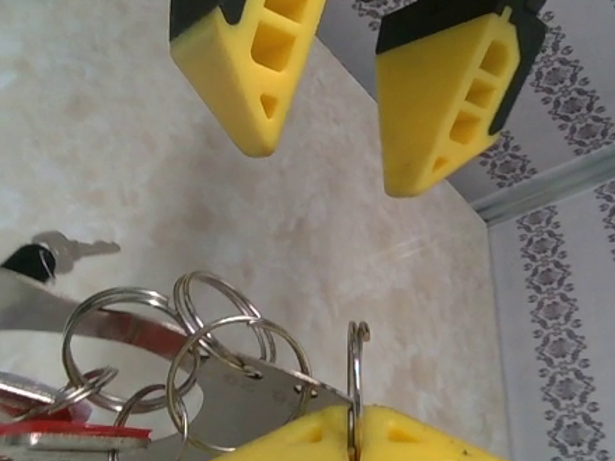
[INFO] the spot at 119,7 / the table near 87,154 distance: 14.3 centimeters
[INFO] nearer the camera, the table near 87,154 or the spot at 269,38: the spot at 269,38
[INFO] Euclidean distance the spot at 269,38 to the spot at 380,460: 10.5 centimeters
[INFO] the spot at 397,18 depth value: 20.2 centimeters
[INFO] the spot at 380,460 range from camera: 7.2 centimeters
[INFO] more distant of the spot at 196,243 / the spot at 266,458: the spot at 196,243
